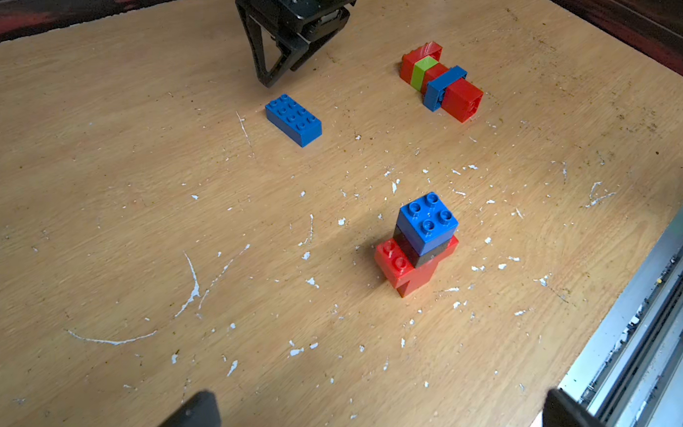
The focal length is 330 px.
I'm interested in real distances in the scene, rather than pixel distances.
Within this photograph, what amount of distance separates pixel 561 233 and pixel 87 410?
0.45 m

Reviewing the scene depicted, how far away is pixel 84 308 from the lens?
0.29m

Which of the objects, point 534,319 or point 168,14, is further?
point 168,14

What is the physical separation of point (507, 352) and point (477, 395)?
0.05 metres

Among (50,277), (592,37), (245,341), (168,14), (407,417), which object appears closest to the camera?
(407,417)

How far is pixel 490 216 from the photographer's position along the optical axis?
35.3 centimetres

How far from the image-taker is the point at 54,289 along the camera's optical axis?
297 mm

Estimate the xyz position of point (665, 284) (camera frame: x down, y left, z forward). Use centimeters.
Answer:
(7.1, -34.3, 32.0)

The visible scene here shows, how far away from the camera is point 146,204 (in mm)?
344

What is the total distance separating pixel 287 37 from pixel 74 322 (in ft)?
0.92

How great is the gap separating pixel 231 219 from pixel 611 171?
461 mm

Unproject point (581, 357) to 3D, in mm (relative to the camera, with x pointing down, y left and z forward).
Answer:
(121, -216, 279)

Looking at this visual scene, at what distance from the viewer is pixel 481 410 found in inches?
10.02

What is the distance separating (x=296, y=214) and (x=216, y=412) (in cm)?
25.1

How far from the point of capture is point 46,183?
0.35 metres

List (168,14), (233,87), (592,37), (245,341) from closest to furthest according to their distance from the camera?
(245,341), (233,87), (168,14), (592,37)

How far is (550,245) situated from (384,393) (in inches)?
8.96

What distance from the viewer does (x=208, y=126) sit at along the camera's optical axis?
15.92 inches

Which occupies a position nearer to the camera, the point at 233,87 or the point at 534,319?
the point at 534,319

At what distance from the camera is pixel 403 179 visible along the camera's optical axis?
374 millimetres

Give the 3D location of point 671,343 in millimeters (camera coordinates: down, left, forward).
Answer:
(115, -312, 285)

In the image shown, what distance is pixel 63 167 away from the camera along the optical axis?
0.36 m
